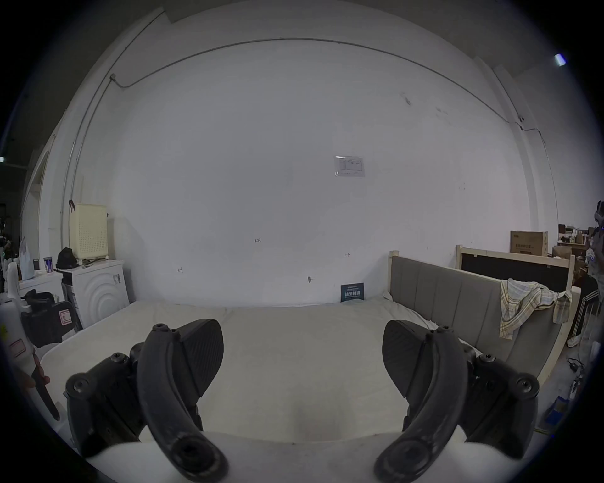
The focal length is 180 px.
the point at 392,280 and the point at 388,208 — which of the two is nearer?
the point at 392,280

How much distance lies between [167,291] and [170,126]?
4.708ft

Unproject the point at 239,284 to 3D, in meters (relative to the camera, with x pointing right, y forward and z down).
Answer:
(-0.437, 1.182, 0.301)

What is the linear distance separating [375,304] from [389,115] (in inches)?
62.10

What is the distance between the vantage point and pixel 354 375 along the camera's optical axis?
48.7 centimetres

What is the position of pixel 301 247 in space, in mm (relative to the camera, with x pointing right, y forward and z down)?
(-1, 1205, 41)

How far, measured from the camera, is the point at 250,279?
46.72 inches

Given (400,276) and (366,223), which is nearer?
(400,276)

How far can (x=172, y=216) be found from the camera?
1133 mm

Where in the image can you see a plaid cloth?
(522, 304)

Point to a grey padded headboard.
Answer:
[457, 300]

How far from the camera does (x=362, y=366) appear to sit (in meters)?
0.525

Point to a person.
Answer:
(588, 293)

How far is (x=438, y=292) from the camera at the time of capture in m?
0.657

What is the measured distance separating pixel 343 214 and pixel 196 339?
1.220m

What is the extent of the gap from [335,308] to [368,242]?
525 millimetres

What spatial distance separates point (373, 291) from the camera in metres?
1.252

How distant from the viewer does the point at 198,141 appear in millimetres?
1117

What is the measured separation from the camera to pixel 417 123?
1.232 meters

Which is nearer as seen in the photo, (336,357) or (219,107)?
(336,357)
